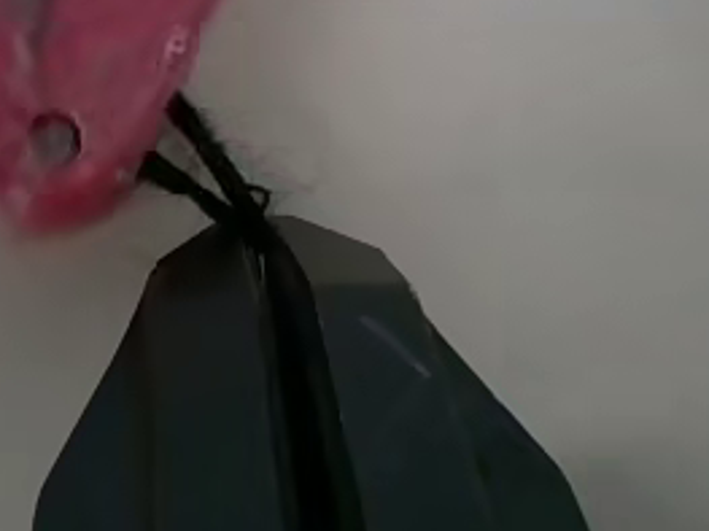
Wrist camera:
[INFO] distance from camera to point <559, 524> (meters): 0.07
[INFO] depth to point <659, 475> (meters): 0.10
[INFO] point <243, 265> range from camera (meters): 0.09
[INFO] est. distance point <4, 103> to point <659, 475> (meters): 0.07
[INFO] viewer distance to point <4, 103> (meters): 0.08
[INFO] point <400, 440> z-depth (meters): 0.07
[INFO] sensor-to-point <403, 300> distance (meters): 0.08
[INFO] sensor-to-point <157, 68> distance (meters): 0.08
